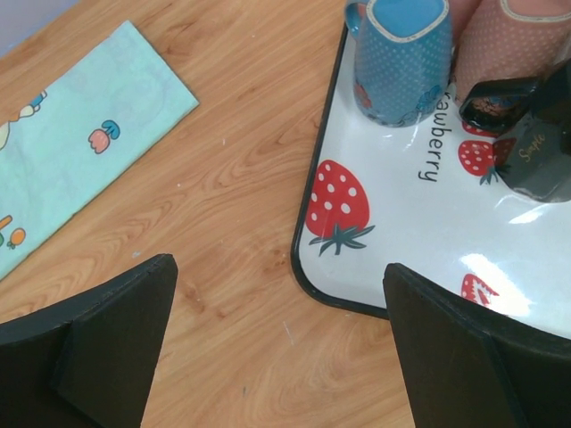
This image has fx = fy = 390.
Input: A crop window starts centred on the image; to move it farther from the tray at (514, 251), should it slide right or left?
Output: left
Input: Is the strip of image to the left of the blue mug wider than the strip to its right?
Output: yes
